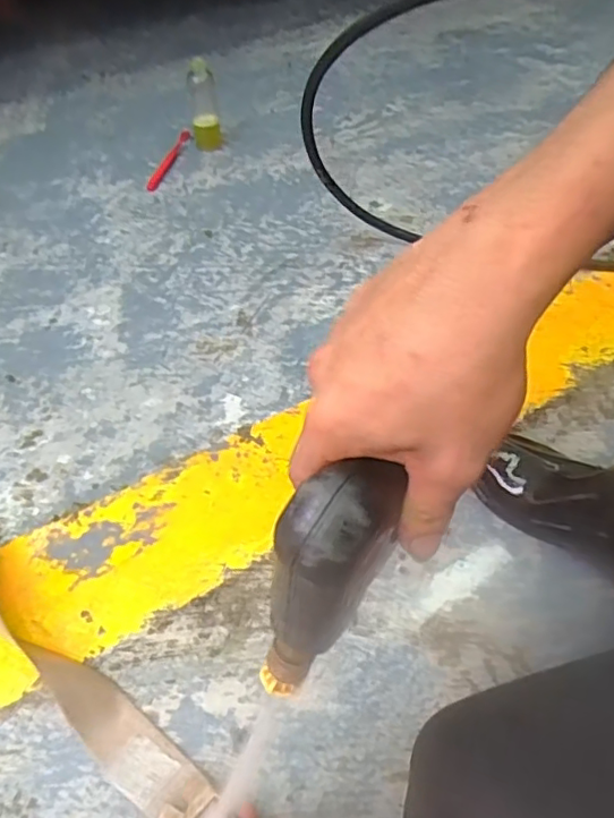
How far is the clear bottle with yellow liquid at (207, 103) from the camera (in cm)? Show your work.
Opposite edges: (195, 57), (210, 151)
Physical size ≈ 16.3 cm
Size in the image = √((210 − 195)² + (151 − 57)²) = 95 px
Focal length ≈ 640 px
Distance from the camera = focal length × physical size ÷ size in the image = 640 × 16.3 ÷ 95 = 109.8 cm
